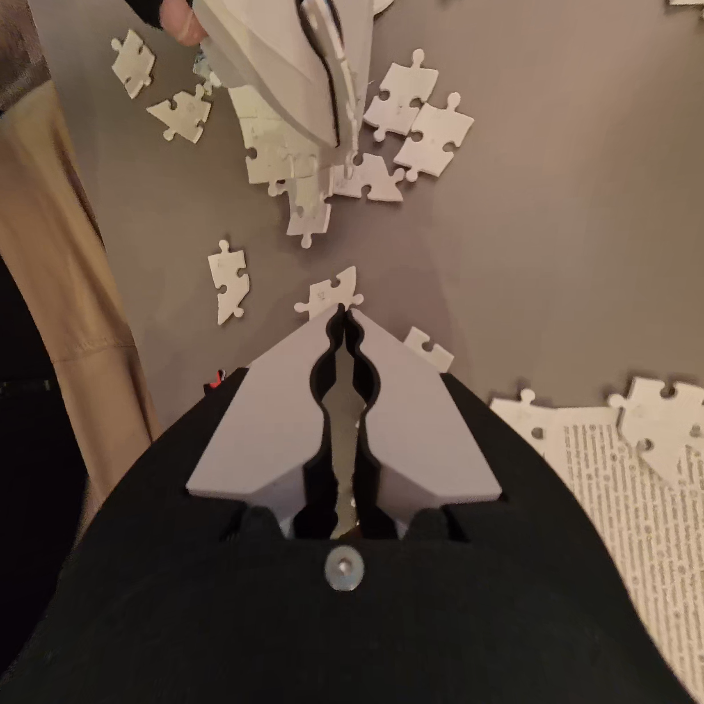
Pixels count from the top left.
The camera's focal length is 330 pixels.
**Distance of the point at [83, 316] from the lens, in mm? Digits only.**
241

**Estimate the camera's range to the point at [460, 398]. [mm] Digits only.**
88

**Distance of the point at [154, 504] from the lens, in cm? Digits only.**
6.1

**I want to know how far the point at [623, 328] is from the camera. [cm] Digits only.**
14.1

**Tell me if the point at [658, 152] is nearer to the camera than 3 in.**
Nope.

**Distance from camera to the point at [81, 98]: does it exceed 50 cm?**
Nope.

